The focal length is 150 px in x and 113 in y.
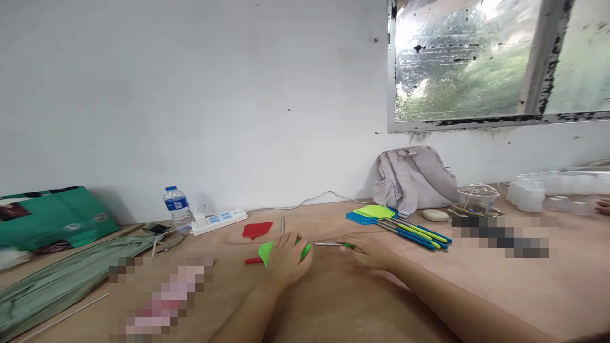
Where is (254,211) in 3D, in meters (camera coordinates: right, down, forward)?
(-0.265, 0.249, 0.734)

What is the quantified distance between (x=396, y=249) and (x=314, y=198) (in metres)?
0.42

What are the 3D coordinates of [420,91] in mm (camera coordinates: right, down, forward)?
(4865, -4685, 6647)

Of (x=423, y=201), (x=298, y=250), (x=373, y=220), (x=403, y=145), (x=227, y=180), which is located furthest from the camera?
(x=403, y=145)

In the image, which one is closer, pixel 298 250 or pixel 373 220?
pixel 298 250

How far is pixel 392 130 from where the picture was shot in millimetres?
780

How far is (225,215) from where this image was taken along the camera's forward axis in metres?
0.66

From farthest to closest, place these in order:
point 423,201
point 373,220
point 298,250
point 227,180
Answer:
point 227,180, point 423,201, point 373,220, point 298,250

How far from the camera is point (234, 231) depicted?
568 millimetres

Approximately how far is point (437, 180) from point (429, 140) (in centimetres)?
31.8

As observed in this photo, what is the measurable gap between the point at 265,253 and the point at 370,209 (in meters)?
0.46

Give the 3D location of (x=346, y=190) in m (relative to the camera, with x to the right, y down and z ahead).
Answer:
(0.192, 0.120, 0.775)

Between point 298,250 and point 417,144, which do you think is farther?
point 417,144

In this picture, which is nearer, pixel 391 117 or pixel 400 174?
pixel 400 174

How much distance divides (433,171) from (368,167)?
0.27 meters

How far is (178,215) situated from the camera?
2.039ft

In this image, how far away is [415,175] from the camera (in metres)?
0.68

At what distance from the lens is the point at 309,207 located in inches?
28.89

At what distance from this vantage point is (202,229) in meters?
0.58

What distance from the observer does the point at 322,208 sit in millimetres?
722

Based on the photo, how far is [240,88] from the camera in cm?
61.5

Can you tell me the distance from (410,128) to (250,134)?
828mm

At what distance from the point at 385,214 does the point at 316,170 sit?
37.8 centimetres
